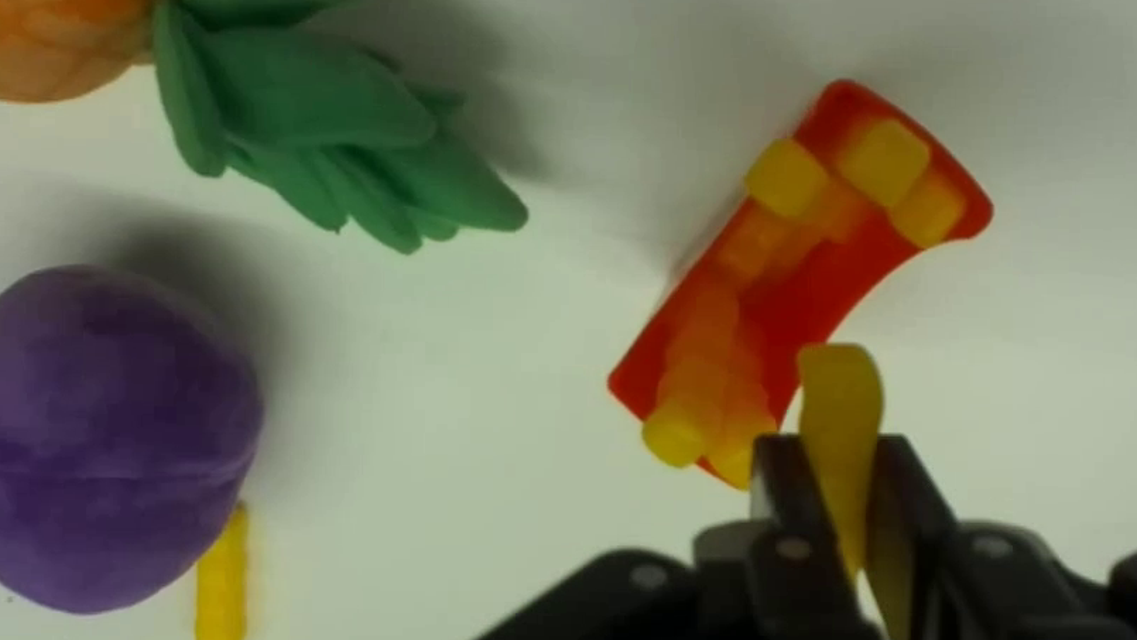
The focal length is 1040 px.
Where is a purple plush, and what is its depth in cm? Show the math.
Location: (103, 433)
Edges: (33, 601), (147, 286)
Apparent size = sqrt((147 - 33)^2 + (601 - 286)^2) = 335 px
Physical size ≈ 7.8 cm
Distance from the camera = focal length * physical size / apparent size = 1040 * 7.8 / 335 = 24.2 cm
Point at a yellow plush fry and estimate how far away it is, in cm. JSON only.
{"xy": [843, 397], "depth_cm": 16.2}
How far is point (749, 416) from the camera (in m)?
0.20
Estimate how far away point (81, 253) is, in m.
0.27
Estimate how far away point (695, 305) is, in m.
0.20
